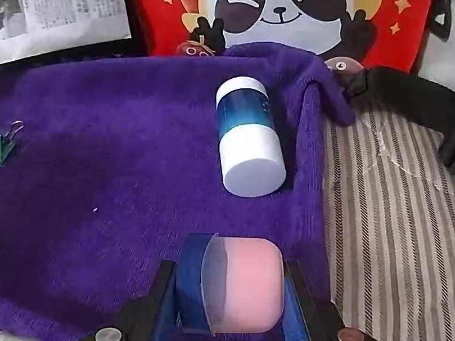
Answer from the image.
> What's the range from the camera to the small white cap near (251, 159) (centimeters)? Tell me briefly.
About 18.3 cm.
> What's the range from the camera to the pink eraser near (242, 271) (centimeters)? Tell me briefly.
About 11.1 cm.
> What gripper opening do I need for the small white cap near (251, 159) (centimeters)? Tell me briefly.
About 3.4 cm.
